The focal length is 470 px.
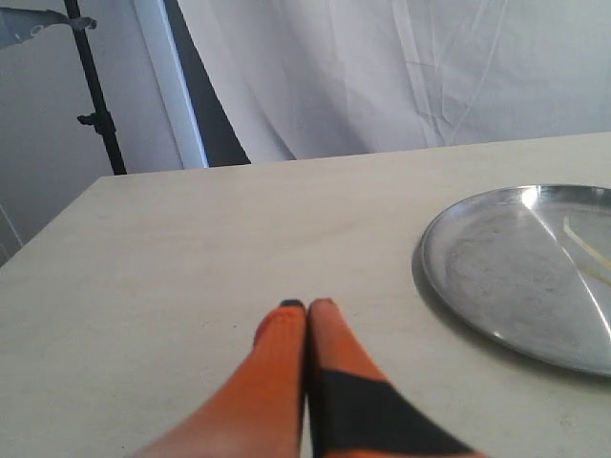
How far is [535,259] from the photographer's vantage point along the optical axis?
427 millimetres

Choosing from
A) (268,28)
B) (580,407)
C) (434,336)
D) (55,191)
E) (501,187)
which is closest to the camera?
(580,407)

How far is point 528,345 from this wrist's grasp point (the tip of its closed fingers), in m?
0.276

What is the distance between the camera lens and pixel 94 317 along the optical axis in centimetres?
44.9

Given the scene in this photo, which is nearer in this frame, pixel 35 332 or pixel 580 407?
pixel 580 407

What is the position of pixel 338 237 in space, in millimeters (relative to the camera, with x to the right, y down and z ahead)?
(37, 32, 512)

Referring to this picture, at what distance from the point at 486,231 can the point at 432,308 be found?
125 mm

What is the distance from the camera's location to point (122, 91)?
992 mm

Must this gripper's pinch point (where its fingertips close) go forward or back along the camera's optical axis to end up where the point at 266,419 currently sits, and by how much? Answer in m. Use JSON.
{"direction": "back", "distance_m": 0.052}

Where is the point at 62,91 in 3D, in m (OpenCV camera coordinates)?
(-0.507, -0.245, 0.996)

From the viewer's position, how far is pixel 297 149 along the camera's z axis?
892 millimetres

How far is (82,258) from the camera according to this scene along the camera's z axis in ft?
1.811

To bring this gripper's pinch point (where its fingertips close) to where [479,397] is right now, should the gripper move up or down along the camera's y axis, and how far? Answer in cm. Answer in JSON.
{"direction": "down", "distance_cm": 9.4}

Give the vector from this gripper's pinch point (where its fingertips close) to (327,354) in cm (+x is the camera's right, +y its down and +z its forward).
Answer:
(0.3, -0.4, -3.1)

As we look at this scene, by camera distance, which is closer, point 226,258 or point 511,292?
point 511,292

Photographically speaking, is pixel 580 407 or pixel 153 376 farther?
pixel 153 376

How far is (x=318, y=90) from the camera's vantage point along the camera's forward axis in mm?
812

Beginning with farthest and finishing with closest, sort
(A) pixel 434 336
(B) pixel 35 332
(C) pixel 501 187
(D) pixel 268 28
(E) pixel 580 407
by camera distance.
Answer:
(D) pixel 268 28, (C) pixel 501 187, (B) pixel 35 332, (A) pixel 434 336, (E) pixel 580 407

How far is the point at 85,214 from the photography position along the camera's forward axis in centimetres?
65.8

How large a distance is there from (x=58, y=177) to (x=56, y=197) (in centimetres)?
5.3

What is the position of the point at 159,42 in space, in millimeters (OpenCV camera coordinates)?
(-279, -320, 916)

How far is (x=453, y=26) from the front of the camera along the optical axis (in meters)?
0.710

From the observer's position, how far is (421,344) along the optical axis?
36.2cm

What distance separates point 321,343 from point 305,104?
0.770 metres

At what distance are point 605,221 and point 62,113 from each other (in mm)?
1011

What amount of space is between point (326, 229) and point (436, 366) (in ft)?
0.725

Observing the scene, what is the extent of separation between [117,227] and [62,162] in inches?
22.98
